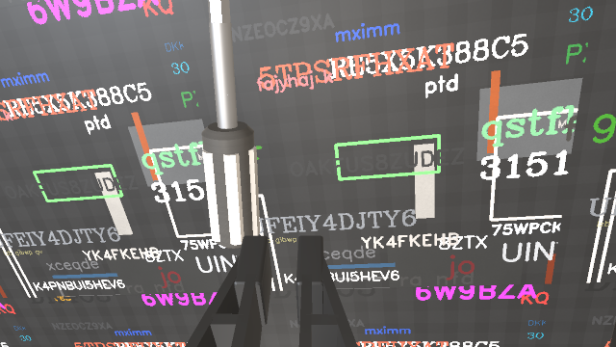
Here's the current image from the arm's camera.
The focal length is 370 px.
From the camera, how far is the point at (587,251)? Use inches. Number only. 7.7
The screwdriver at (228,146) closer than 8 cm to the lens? no
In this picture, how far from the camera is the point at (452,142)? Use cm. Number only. 18.1
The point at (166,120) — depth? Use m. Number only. 0.194
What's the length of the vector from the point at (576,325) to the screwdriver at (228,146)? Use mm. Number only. 225
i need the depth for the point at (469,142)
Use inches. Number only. 7.1
